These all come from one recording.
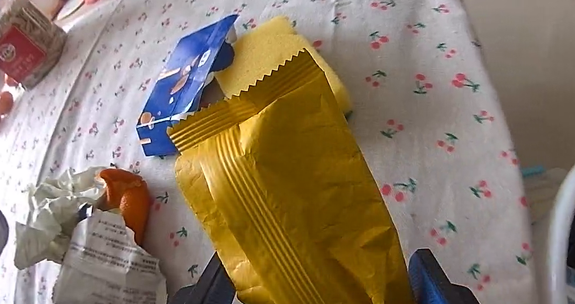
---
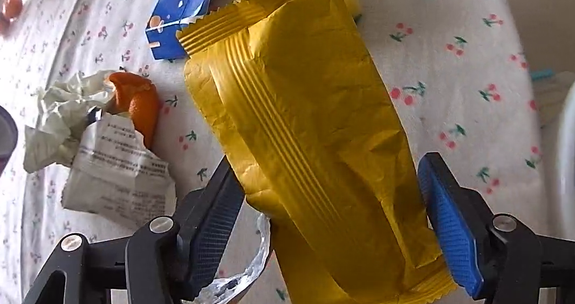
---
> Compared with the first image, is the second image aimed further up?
No
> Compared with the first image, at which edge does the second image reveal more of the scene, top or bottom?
Bottom
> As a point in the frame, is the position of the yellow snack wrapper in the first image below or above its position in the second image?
Below
